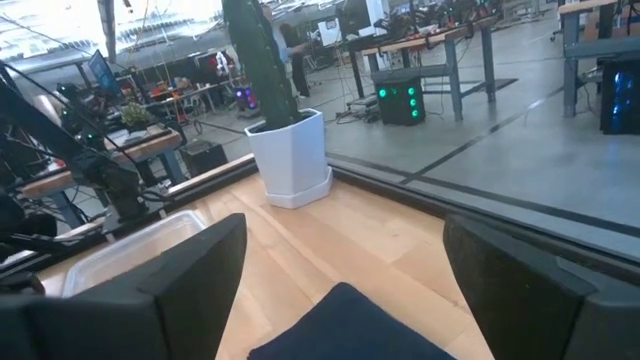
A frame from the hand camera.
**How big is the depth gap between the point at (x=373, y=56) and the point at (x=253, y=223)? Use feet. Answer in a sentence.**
The point at (x=373, y=56) sits deeper in the scene than the point at (x=253, y=223), by 8.2 feet.

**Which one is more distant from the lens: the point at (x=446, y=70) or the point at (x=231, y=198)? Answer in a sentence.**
Looking at the point at (x=446, y=70) and the point at (x=231, y=198), the one further back is the point at (x=446, y=70).

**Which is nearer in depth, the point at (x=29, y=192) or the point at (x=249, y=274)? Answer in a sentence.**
Comparing the point at (x=29, y=192) with the point at (x=249, y=274), the nearer to the camera is the point at (x=249, y=274).

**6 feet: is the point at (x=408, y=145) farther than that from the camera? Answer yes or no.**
yes

